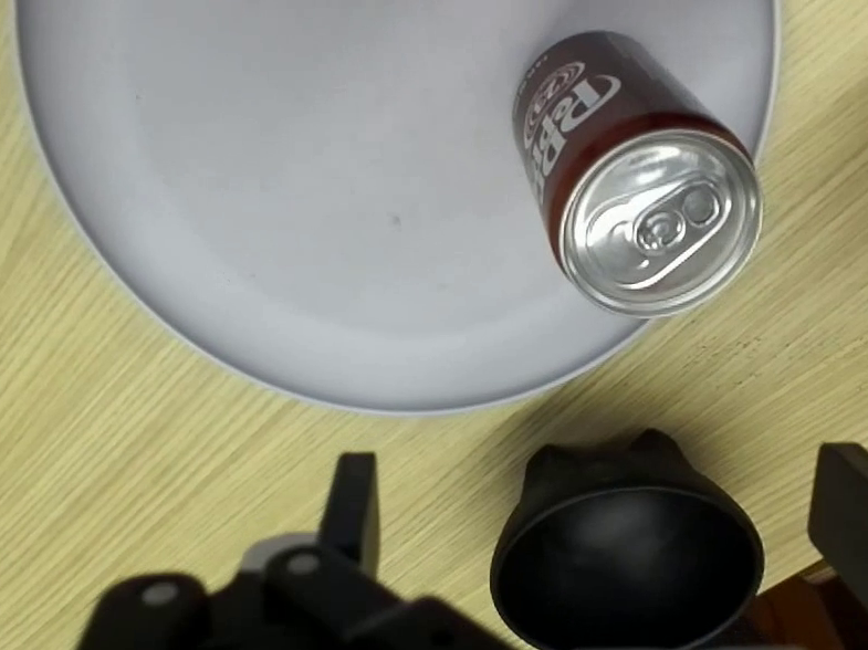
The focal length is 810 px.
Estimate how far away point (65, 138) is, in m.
0.299
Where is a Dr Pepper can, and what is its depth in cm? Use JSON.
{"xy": [640, 173], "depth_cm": 20.4}
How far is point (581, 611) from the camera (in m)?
0.410
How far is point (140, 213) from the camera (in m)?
0.322
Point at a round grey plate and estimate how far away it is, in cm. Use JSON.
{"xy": [276, 145], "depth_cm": 30.8}
